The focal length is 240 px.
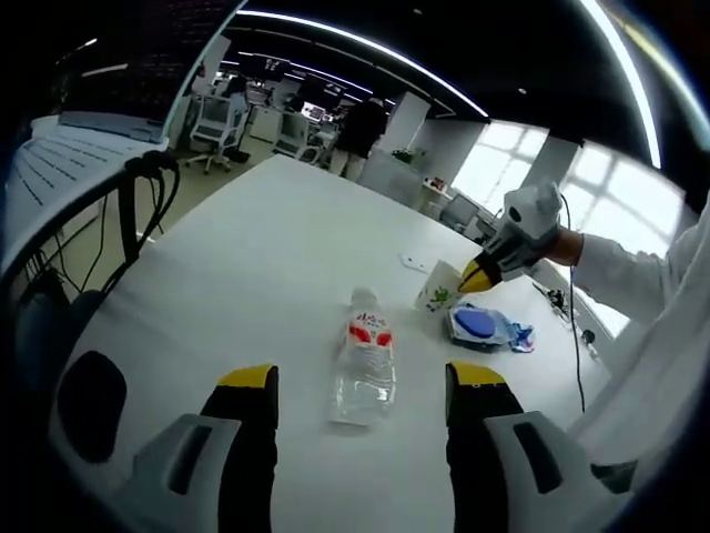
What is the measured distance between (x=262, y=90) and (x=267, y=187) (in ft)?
10.189

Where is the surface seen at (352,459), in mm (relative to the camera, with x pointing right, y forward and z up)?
(-9, 156, -174)

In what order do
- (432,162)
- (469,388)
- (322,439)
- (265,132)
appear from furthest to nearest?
(432,162) → (265,132) → (322,439) → (469,388)

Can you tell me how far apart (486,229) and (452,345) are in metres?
2.920

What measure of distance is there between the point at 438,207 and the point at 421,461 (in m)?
3.405

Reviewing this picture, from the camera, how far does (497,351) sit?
0.410 meters

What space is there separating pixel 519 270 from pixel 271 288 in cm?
33.6

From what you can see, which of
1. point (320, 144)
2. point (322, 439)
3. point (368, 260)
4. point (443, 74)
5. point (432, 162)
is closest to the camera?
point (322, 439)

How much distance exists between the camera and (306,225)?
472 mm

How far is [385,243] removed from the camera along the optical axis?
23.03 inches

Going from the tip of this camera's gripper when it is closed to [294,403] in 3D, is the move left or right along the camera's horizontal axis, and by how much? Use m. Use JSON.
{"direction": "left", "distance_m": 0.060}

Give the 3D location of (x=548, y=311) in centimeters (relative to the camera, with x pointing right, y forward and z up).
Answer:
(101.8, 95.8, -25.7)

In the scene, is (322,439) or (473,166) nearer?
(322,439)

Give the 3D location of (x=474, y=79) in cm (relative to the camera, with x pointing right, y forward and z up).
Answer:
(201.5, 284.8, 332.0)

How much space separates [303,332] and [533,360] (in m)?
0.573

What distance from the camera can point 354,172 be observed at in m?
2.591

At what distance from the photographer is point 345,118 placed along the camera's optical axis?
2260 millimetres

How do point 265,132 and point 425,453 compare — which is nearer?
point 425,453

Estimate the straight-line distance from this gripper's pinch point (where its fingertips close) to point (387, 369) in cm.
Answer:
9.6

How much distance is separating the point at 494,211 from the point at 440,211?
94.7cm

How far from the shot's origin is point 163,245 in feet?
0.778

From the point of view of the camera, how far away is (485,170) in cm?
357.5

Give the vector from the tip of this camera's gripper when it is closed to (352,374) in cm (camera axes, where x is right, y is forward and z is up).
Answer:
(-0.6, 7.1, -4.9)

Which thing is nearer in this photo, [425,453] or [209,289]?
[425,453]

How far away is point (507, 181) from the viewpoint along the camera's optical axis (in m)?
3.036

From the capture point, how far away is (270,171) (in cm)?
66.2

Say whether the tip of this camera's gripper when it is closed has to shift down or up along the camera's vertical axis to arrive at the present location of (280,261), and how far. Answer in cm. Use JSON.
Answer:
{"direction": "up", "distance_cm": 5.5}
